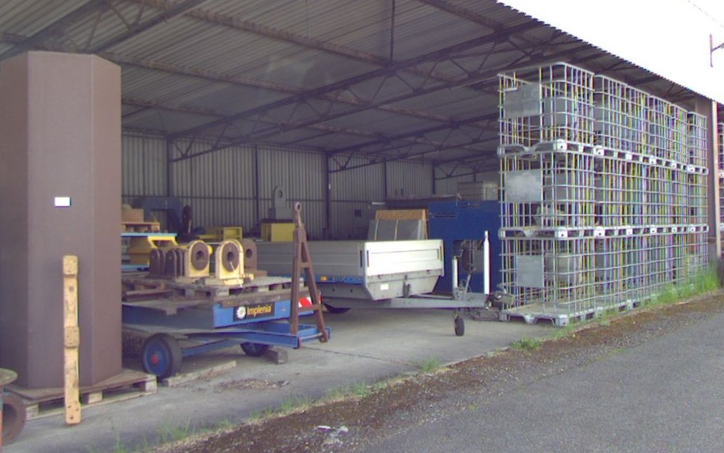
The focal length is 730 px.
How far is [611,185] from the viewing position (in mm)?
11143

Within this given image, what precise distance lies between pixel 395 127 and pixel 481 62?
10256 mm

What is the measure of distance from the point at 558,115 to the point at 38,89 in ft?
26.6

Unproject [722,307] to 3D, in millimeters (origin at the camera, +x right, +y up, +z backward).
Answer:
(5784, -1256, -12481)

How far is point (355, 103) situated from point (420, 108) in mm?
2570

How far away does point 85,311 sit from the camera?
5.49 metres

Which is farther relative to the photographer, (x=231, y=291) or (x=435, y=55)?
(x=435, y=55)

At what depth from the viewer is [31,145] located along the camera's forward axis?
536cm

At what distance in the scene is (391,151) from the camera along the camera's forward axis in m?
31.2

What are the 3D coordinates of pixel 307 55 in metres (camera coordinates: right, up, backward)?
(-1.23, 3.65, -16.03)

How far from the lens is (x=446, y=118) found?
24.1 m

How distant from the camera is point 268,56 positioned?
51.6ft

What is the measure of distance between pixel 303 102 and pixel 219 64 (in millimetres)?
4697

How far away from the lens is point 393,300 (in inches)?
377

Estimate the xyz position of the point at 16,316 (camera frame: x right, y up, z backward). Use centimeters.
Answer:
(-270, -68, -549)

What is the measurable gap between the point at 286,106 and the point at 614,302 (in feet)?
39.4

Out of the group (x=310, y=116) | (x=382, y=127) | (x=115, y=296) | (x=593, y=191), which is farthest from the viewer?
(x=382, y=127)

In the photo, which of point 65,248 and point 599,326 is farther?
point 599,326

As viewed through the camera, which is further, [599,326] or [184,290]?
[599,326]

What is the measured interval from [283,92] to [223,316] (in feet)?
43.7

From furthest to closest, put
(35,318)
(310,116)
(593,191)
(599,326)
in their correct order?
1. (310,116)
2. (593,191)
3. (599,326)
4. (35,318)

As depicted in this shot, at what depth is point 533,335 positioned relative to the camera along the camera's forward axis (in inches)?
359

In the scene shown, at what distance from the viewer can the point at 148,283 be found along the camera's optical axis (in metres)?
7.31
